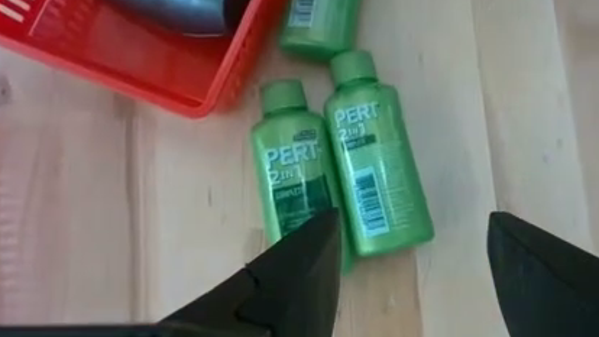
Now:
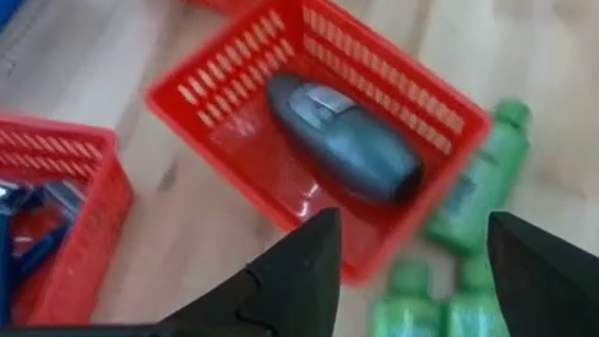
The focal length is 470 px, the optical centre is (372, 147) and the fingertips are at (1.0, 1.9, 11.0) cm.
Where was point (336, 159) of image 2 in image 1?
[155, 2]
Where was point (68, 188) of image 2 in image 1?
out of view
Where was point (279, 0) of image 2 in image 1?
out of view
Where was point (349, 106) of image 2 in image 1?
out of view
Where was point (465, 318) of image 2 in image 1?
[347, 117]
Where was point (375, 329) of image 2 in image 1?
[257, 157]
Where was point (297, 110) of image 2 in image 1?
out of view
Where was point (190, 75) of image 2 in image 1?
out of view
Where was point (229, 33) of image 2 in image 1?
out of view
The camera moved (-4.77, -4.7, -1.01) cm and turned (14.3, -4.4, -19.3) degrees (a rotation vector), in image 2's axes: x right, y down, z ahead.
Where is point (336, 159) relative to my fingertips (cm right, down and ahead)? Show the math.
In image 1: (155, 2)
Lens distortion: small
With the camera's turn undone = (155, 2) rotated by (-14.3, 4.4, 19.3) degrees = (244, 72)
Shift in x = 244 - 336 = -92 px
Pixels from centre = 244 - 372 = -128 px
Depth = (focal length × move right - pixels from centre × move ahead) / shift = (470 × (-4.77) - (-128) × (-1.01)) / (-92) = (-2241.9 - 129.28) / (-92) = -2371.18 / (-92) = 25.8 cm
Right of the camera = (x - centre x) × depth / focal length = (336 - 372) × 25.8 / 470 = -2.0 cm
Down from the camera = (y - centre y) × depth / focal length = (159 - 147) × 25.8 / 470 = 0.7 cm
Offset = (right, down, depth) - fingertips = (-2.0, 0.7, 25.8) - (1.0, 1.9, 11.0) = (-3.0, -1.2, 14.8) cm
Between the fingers? no
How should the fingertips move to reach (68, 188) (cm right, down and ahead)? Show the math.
In image 1: out of view, so can't triangulate
Depth by eye ≈ 26.3 cm
Right of the camera ≈ -17.2 cm
Down from the camera ≈ 2.3 cm
Offset = (right, down, depth) - fingertips = (-17.2, 2.3, 26.3) - (1.0, 1.9, 11.0) = (-18.2, 0.4, 15.3) cm
Between the fingers? no
